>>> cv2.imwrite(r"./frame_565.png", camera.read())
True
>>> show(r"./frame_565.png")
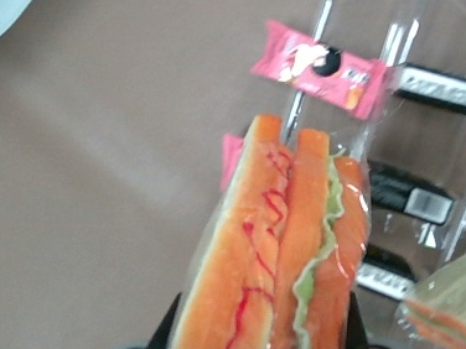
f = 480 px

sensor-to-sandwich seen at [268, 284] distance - 13.2cm
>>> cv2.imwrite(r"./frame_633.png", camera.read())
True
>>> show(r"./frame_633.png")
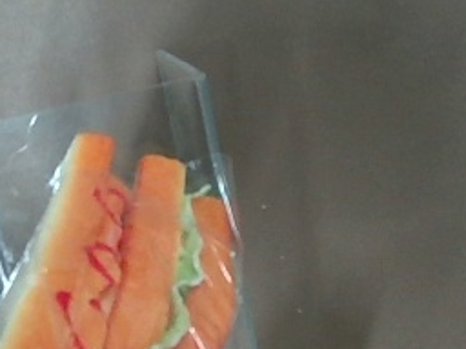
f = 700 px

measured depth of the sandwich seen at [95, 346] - 13.5cm
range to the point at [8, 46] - 32.6cm
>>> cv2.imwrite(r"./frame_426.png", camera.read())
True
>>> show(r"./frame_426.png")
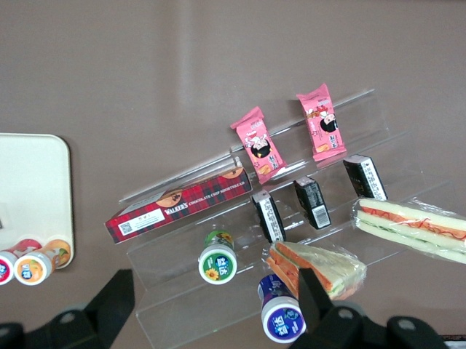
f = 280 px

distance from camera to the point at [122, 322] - 12.8cm
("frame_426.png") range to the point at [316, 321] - 10.5cm
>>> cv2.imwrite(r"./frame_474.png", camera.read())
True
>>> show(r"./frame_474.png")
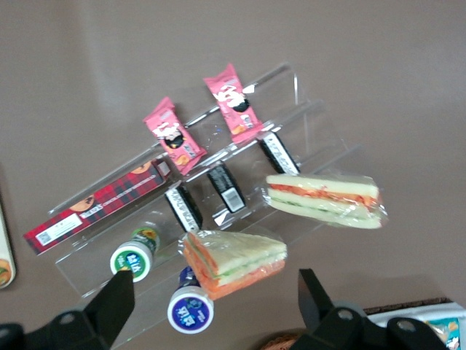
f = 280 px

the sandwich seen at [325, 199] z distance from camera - 33.9cm
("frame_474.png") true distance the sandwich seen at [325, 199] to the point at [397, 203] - 32.3cm
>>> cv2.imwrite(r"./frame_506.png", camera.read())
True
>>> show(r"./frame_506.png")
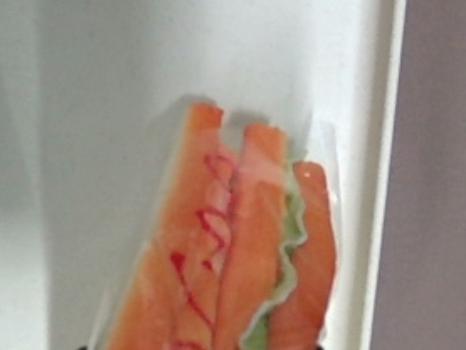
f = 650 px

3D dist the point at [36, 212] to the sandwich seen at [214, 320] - 8.9cm
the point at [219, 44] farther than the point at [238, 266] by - 4.8cm
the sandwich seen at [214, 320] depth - 13.6cm
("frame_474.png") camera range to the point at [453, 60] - 53.3cm
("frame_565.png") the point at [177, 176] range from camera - 56.1cm
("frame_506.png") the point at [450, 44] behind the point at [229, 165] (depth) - 3.3cm
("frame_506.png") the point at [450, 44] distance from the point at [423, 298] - 8.9cm
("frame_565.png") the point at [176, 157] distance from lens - 55.7cm
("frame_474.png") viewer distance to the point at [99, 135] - 52.8cm
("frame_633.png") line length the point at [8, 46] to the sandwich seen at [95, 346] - 22.8cm
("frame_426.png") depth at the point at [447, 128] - 55.3cm
